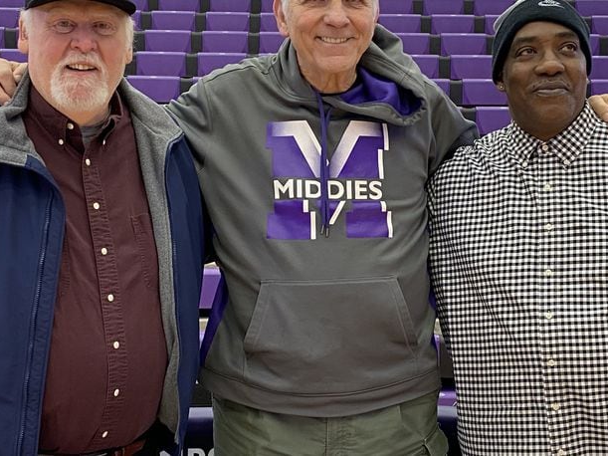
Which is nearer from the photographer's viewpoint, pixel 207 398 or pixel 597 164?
pixel 597 164

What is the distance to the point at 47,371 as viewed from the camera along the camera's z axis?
1.30 meters

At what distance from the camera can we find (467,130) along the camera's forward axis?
5.75 feet

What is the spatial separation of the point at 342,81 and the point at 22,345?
0.75 meters

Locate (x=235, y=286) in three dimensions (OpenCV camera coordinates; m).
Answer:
(-0.13, 0.11, 1.54)

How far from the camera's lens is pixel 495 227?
1.54 meters

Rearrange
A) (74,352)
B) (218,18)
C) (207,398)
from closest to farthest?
1. (74,352)
2. (207,398)
3. (218,18)

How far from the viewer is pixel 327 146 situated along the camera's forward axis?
5.15ft

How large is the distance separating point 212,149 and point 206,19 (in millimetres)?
5412

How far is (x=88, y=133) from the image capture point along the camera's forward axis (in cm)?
142

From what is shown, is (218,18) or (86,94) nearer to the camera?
(86,94)

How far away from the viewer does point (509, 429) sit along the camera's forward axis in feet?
4.89

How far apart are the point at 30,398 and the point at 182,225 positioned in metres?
0.38

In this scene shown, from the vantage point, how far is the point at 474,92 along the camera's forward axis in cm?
528

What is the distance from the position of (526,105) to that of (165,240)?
0.71m

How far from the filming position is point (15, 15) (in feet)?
22.0

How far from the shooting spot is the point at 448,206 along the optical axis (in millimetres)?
1619

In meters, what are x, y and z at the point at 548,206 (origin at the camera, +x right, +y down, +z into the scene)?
(0.44, -0.04, 1.50)

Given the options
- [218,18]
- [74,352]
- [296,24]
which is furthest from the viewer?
[218,18]

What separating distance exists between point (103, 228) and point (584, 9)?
6.63 metres

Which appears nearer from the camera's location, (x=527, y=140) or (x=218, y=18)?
(x=527, y=140)

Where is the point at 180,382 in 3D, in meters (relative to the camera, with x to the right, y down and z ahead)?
(-0.21, 0.27, 1.43)

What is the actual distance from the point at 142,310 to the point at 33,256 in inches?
7.9
